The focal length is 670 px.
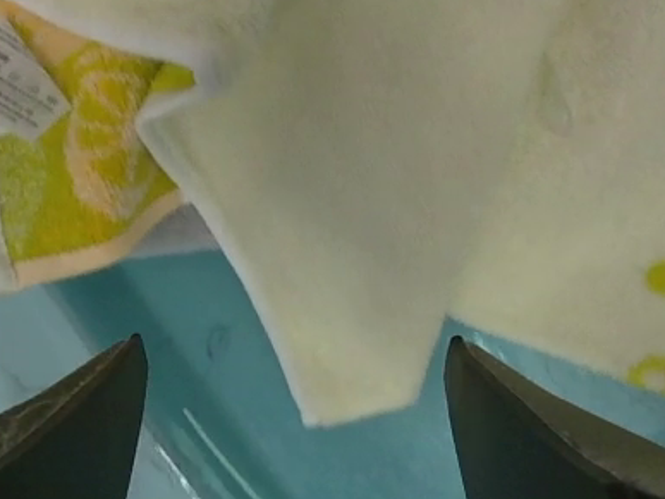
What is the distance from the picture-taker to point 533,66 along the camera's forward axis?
17.4 cm

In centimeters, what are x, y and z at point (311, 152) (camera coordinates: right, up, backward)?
(-0.6, 2.7, -19.2)

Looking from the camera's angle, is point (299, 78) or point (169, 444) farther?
point (169, 444)

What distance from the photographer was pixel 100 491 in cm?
11.4

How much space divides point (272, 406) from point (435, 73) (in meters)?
0.11

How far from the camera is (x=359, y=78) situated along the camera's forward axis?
0.604ft

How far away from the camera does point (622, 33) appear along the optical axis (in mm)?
172

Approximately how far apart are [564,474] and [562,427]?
0.01 meters

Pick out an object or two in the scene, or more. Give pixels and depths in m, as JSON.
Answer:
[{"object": "cream-yellow towel", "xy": [442, 109], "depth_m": 0.181}, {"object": "bin wall", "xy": [270, 418], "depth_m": 0.217}]

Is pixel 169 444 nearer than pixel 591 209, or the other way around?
pixel 591 209

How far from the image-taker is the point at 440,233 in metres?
0.19

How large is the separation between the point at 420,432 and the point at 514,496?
11.2 centimetres

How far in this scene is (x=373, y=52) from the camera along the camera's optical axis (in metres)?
0.18

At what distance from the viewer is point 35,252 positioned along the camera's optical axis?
17.7cm

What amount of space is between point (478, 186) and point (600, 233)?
0.04 m

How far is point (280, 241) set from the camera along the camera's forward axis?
195mm

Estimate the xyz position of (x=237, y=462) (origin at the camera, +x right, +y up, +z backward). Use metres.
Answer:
(-0.031, -0.070, -0.219)

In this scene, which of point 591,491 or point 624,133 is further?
point 624,133
